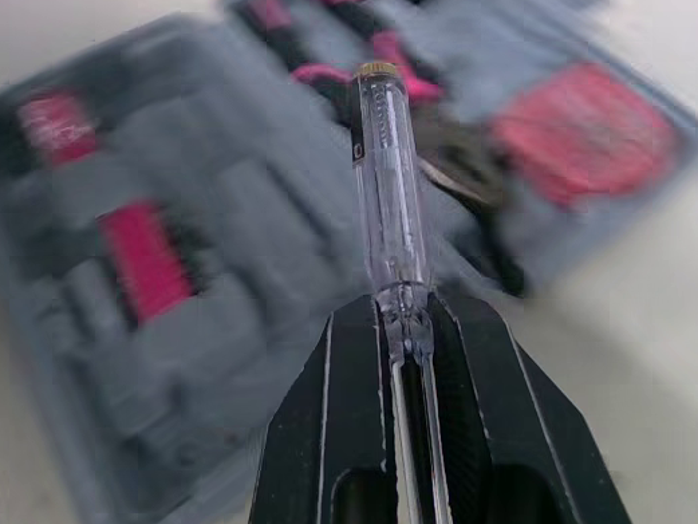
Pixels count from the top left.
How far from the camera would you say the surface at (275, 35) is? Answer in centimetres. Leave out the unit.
24.0
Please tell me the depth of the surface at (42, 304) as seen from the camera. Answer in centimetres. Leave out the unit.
17.6
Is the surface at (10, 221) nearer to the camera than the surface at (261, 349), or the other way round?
surface at (261, 349)
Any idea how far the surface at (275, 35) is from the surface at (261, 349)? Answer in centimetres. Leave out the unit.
14.9
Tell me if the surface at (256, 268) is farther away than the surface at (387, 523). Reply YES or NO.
YES
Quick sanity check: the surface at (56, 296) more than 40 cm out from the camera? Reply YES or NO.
NO
